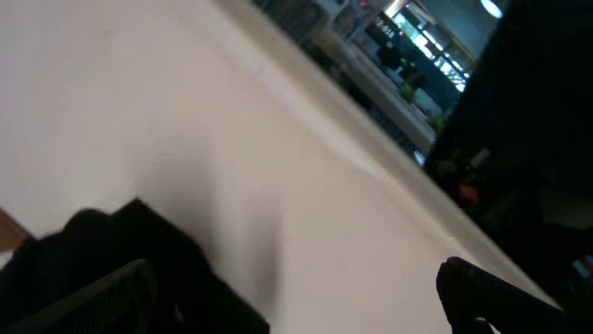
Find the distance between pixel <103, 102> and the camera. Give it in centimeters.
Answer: 28.0
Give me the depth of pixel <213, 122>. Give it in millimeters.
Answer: 258
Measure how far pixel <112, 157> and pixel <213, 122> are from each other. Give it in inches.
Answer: 4.9
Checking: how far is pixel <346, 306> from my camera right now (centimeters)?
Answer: 28.7
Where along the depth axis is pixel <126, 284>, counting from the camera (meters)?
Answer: 0.080
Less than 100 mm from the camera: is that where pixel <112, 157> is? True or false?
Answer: false
